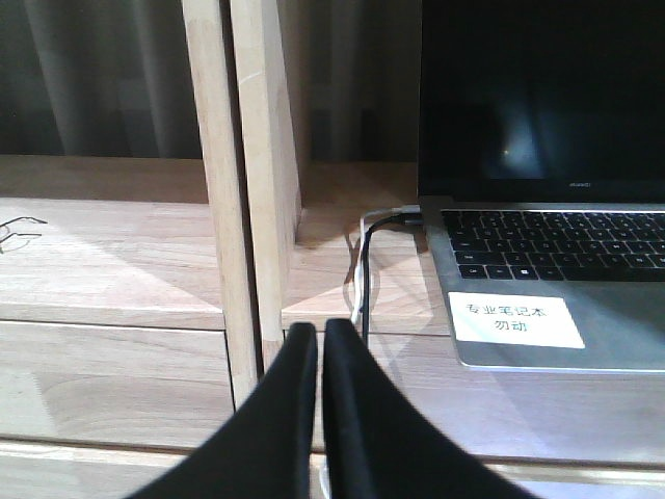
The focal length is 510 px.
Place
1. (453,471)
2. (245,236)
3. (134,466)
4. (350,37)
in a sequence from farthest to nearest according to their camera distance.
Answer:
(350,37), (134,466), (245,236), (453,471)

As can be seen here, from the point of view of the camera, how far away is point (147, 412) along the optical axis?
0.436 meters

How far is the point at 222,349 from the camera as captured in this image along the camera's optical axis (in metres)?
0.394

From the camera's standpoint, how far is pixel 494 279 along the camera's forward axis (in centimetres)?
38.9

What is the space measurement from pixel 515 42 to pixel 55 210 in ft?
1.569

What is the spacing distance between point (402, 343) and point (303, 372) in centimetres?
30.1

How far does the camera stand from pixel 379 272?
16.49 inches

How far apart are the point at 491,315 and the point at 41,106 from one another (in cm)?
67.4

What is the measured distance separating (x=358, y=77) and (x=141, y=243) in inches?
13.73

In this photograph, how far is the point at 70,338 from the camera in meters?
0.399

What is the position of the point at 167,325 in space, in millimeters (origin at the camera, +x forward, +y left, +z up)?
(386, 115, -73)

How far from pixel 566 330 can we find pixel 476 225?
0.139 metres

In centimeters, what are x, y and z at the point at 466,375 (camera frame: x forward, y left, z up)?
(38.9, -10.9, -11.1)

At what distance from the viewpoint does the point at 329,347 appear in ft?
0.333

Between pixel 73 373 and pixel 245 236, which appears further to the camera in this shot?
pixel 73 373

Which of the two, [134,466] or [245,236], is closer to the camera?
[245,236]

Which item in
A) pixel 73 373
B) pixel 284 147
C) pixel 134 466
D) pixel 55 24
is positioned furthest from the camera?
pixel 55 24

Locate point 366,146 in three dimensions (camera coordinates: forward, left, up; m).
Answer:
(0.696, -0.062, 0.112)

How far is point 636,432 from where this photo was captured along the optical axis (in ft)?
1.332

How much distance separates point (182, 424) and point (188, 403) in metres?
0.028

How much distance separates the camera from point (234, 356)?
395mm

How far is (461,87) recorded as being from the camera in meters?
0.493

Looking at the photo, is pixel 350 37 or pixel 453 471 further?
pixel 350 37
